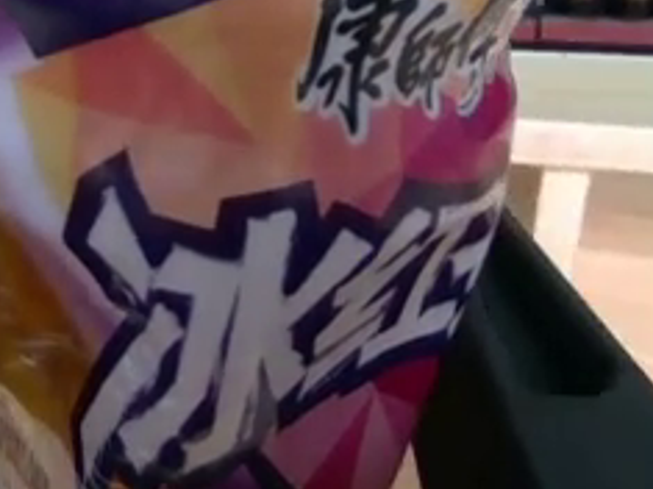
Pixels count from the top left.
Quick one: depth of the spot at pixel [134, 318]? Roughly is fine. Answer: 7 cm
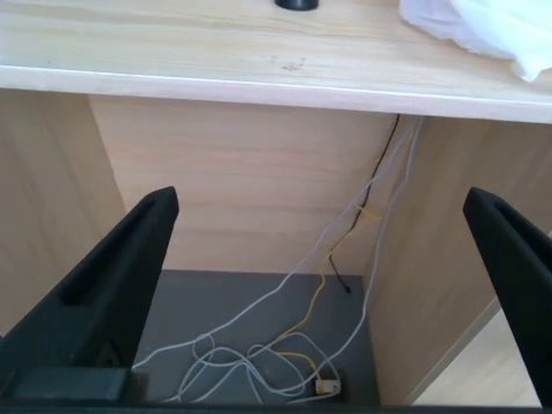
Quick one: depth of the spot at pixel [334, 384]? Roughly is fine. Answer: 106 cm
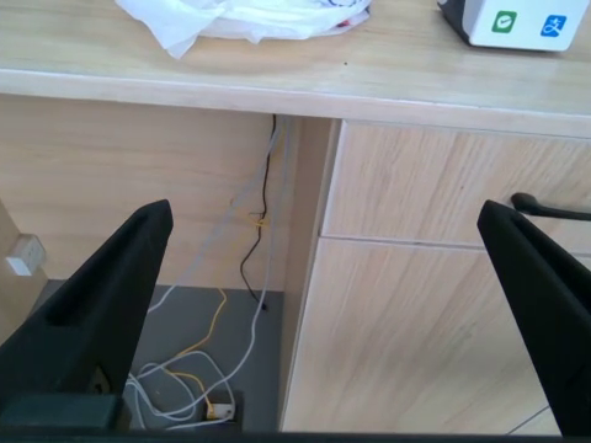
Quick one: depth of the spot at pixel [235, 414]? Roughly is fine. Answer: 104 cm
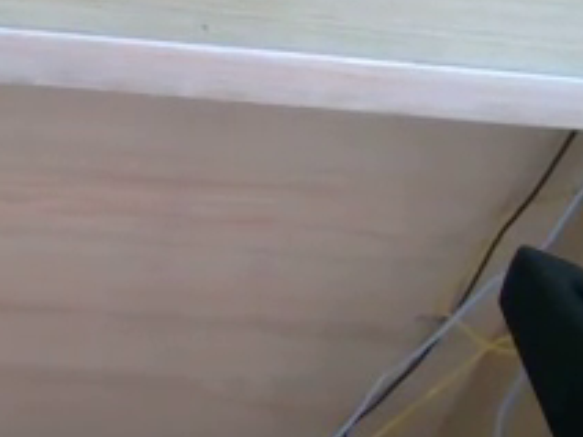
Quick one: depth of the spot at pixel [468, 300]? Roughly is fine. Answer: 110 cm
